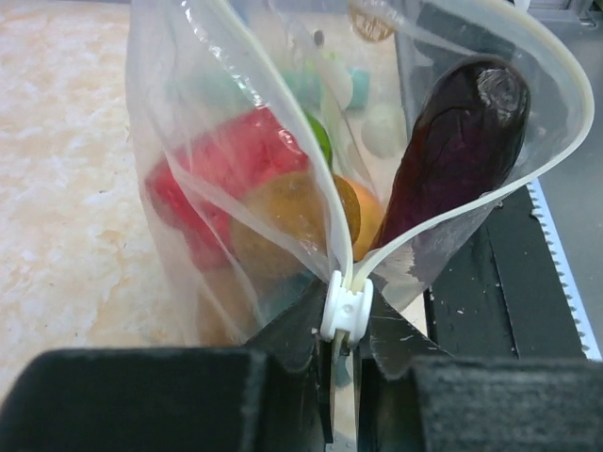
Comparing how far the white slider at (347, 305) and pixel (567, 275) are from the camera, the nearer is the white slider at (347, 305).
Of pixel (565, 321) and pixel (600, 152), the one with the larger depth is pixel (600, 152).
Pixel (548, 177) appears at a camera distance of 40 centimetres.
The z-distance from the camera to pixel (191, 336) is 32 centimetres.
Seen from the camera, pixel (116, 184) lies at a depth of 42 centimetres.
